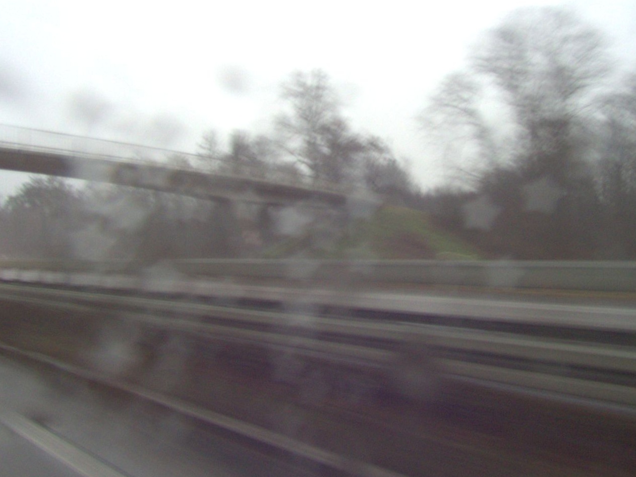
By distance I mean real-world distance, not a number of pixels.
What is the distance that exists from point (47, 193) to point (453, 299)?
11.4 feet

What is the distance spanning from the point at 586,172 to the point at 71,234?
43548 millimetres

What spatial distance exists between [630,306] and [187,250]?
506 cm

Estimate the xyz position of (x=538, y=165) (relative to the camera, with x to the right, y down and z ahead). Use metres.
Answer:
(15.97, -5.12, 35.97)

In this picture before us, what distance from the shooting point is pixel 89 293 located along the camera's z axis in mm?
8956

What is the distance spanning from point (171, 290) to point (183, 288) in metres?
0.93

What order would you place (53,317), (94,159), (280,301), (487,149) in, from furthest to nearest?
(487,149) > (94,159) > (53,317) > (280,301)

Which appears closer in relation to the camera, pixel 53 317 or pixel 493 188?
pixel 53 317

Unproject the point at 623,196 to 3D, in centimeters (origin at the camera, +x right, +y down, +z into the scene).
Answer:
(2567, -337, 4158)

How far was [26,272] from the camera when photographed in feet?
35.0

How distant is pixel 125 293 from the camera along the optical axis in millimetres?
8631

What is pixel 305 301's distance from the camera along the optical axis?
564 cm

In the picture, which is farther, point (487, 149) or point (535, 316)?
point (487, 149)

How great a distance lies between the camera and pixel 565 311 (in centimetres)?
345

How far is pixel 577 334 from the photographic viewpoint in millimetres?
3689

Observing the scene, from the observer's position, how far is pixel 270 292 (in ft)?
17.5

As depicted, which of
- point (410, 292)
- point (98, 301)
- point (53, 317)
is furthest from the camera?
point (53, 317)

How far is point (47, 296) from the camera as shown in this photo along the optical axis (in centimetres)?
901

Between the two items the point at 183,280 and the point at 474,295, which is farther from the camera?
the point at 183,280

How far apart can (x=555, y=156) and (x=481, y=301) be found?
39944mm

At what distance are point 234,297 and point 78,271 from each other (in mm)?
3654

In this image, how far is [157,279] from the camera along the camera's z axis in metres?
7.03

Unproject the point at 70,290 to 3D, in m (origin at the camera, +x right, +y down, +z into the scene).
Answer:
(-4.45, 0.92, 9.17)
